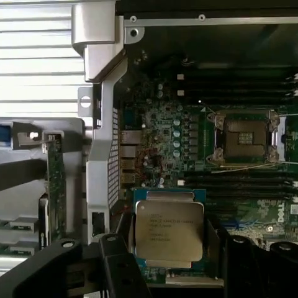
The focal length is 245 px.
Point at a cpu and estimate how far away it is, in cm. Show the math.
Position in the image: (169, 230)
Opposite edges: (166, 261), (168, 190)
Size in the image = √((168 − 166)² + (261 − 190)²) = 71 px
Physical size ≈ 4.1 cm
Distance from the camera = focal length × physical size ÷ size in the image = 245 × 4.1 ÷ 71 = 14.1 cm
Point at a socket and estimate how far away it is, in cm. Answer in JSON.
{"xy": [244, 138], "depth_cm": 32.2}
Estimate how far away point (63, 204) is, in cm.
33.4
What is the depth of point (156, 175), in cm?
33.5
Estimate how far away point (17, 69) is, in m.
0.358
